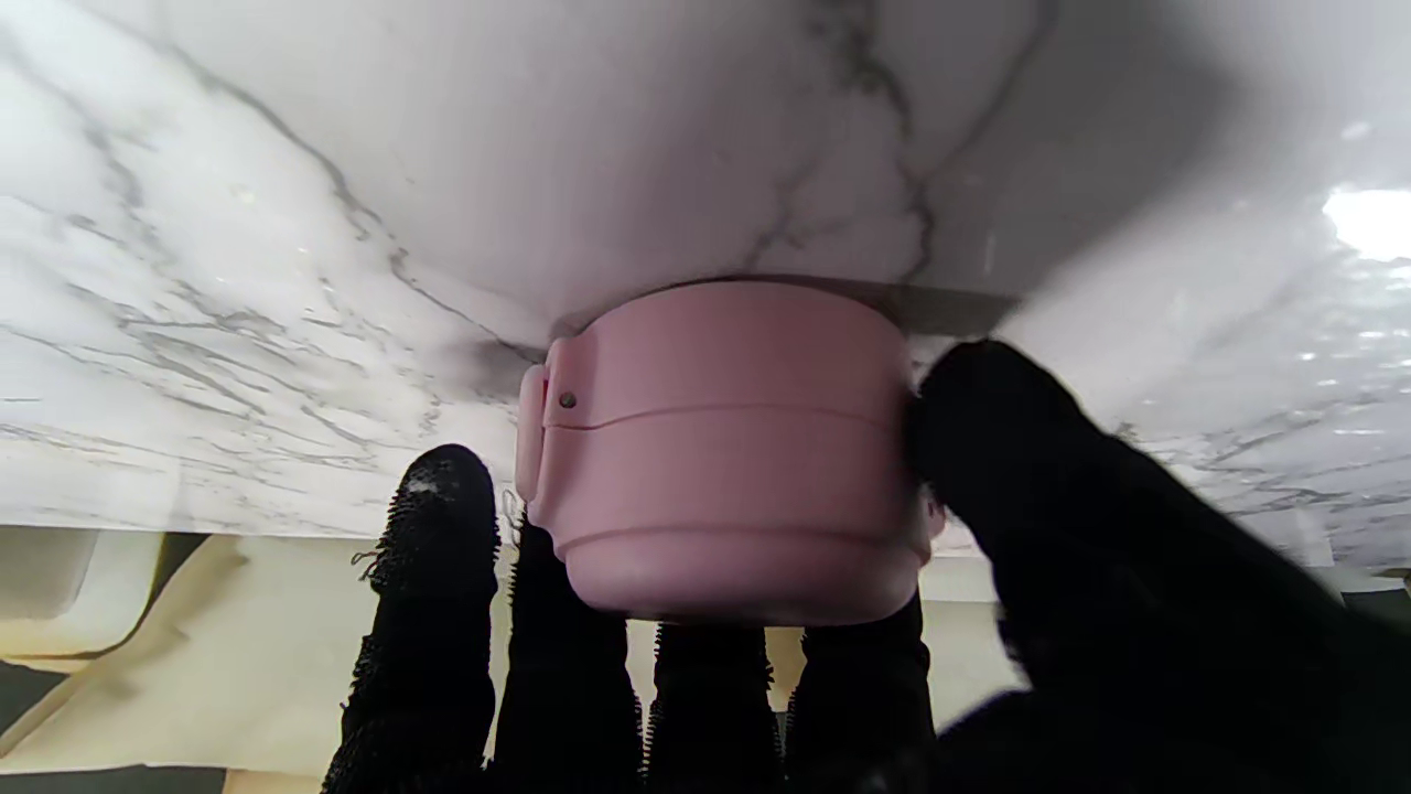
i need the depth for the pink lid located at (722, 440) 0.077m
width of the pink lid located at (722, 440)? 0.059m
